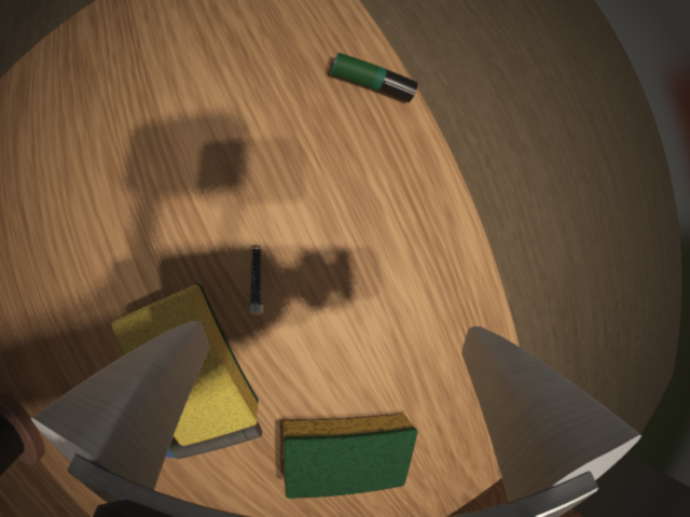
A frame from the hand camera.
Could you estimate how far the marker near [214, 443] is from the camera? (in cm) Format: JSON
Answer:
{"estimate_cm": 18.5}
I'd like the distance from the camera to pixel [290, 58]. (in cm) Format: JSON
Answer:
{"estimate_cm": 20.1}
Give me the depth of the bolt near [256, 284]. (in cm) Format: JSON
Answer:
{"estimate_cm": 19.6}
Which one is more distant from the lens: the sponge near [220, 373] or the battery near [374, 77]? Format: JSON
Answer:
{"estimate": "battery"}
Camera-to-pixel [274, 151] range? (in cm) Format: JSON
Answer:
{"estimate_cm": 20.3}
